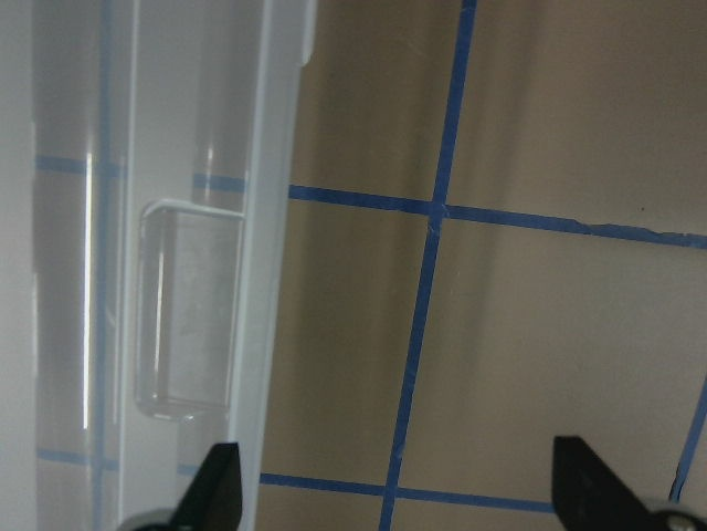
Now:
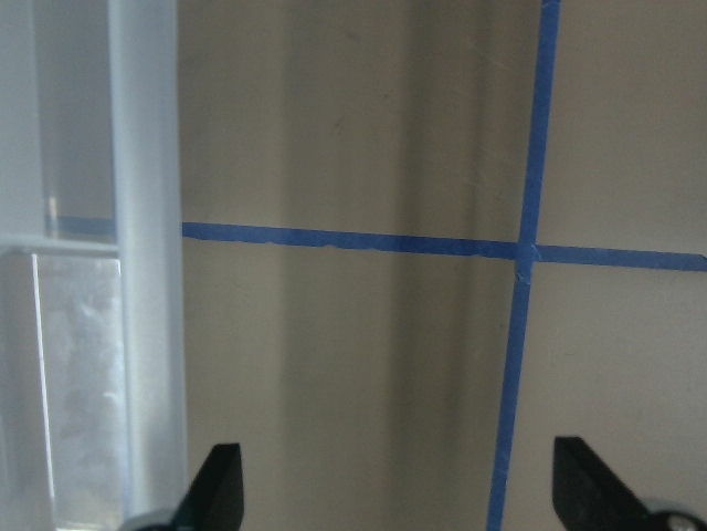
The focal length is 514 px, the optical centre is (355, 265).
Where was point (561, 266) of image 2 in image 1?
[465, 222]
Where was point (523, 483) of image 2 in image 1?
[426, 395]
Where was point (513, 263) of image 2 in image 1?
[426, 218]
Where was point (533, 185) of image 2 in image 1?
[445, 156]
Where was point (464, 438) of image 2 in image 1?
[381, 357]
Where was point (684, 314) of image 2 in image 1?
[558, 267]
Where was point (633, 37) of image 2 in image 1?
[532, 41]
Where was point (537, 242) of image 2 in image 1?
[446, 202]
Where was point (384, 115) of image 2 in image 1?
[329, 90]
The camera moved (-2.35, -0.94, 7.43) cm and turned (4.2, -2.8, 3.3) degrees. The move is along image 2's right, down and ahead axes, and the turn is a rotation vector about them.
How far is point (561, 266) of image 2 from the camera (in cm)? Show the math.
Same point in image 1: (465, 222)
Lens distortion: small
Without the rotation = (465, 222) rotated by (-4.2, 2.8, -3.3) degrees = (489, 252)
Disparity in x = 489 - 561 = -72 px
Pixels from centre = 489 - 355 = 134 px
Depth = (focal length × move right - pixels from centre × move ahead) / disparity = (514 × (-2.35) - 134 × 7.43) / (-72) = (-1207.9 - 995.62) / (-72) = -2203.52 / (-72) = 30.6 cm
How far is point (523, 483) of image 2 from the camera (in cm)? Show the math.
Same point in image 1: (426, 395)
Lens distortion: small
Without the rotation = (426, 395) rotated by (-4.2, 2.8, -3.3) degrees = (462, 432)
Disparity in x = 462 - 523 = -61 px
Pixels from centre = 462 - 355 = 107 px
Depth = (focal length × move right - pixels from centre × move ahead) / disparity = (514 × (-2.35) - 107 × 7.43) / (-61) = (-1207.9 - 795.01) / (-61) = -2002.91 / (-61) = 32.8 cm
